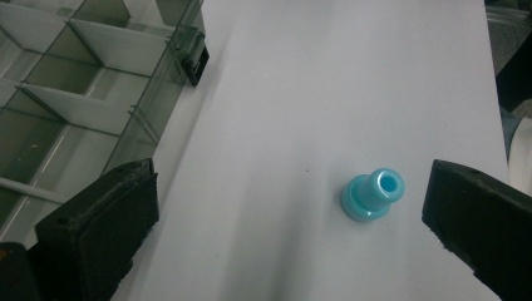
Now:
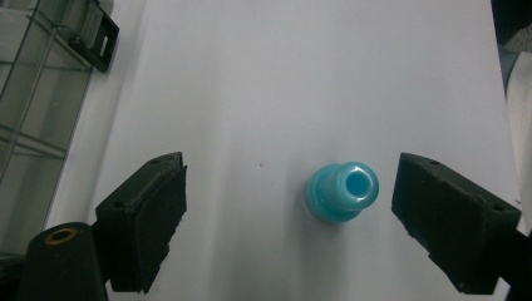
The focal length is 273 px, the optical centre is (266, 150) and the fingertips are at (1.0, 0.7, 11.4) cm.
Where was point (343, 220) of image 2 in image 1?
[373, 218]
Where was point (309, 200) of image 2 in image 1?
[344, 201]
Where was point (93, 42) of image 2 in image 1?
[195, 63]
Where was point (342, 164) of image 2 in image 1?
[377, 169]
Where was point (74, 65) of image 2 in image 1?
[176, 79]
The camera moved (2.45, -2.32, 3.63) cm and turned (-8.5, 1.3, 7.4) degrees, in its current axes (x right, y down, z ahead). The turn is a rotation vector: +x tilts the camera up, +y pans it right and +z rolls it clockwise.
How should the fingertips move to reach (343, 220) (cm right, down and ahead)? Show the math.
Match in image 1: (373, 218)
Lens distortion: small
With the camera's turn undone = (373, 218) rotated by (8.5, -1.3, -7.4) degrees = (369, 163)
Shift in y = 163 − 220 = -57 px
Pixels from centre = 163 − 150 = 13 px
Depth = (focal length × move down − pixels from centre × move ahead) / shift = (273 × (-2.32) − 13 × 3.63) / (-57) = (-633.36 − 47.19) / (-57) = -680.55 / (-57) = 11.9 cm
Right of the camera = (x − centre x) × depth / focal length = (343 − 266) × 11.9 / 273 = 3.4 cm
Down from the camera = (y − centre y) × depth / focal length = (220 − 150) × 11.9 / 273 = 3.1 cm
Offset = (right, down, depth) − fingertips = (3.4, 3.1, 11.9) − (1.0, 0.7, 11.4) = (2.4, 2.4, 0.5) cm
Between the fingers? no
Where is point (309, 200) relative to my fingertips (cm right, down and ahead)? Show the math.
Match in image 1: (344, 201)
Lens distortion: small
With the camera's turn undone = (344, 201) rotated by (8.5, -1.3, -7.4) degrees = (340, 150)
Shift in y = 150 − 200 = -50 px
Pixels from centre = 150 − 150 = 0 px
Depth = (focal length × move down − pixels from centre × move ahead) / shift = (273 × (-2.32) − 0 × 3.63) / (-50) = (-633.36 − 0) / (-50) = -633.36 / (-50) = 12.7 cm
Right of the camera = (x − centre x) × depth / focal length = (309 − 266) × 12.7 / 273 = 2.0 cm
Down from the camera = (y − centre y) × depth / focal length = (200 − 150) × 12.7 / 273 = 2.3 cm
Offset = (right, down, depth) − fingertips = (2.0, 2.3, 12.7) − (1.0, 0.7, 11.4) = (1.0, 1.6, 1.3) cm
Between the fingers? no
